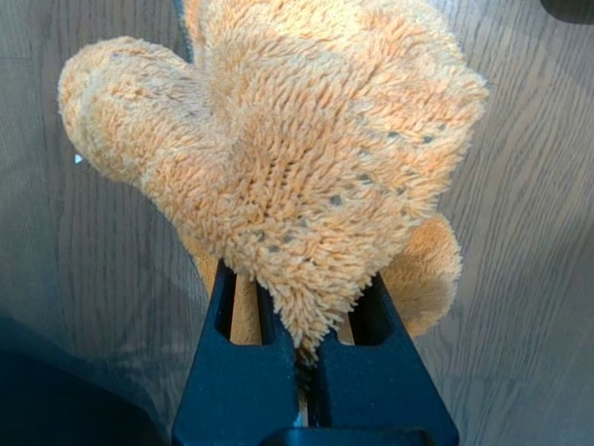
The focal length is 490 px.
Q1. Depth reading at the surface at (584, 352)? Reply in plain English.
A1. I'd estimate 52.4 cm.

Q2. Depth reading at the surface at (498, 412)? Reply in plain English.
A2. I'd estimate 55.7 cm.

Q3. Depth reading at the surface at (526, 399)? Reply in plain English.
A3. I'd estimate 55.0 cm.

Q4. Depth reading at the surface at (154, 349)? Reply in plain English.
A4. I'd estimate 49.8 cm.

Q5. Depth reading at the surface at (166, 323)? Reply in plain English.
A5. I'd estimate 48.4 cm.

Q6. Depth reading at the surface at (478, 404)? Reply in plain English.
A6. I'd estimate 55.0 cm.

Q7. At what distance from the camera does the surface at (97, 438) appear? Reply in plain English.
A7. Roughly 44.9 cm.

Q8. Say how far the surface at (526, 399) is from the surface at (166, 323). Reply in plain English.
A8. They're about 38.7 cm apart.

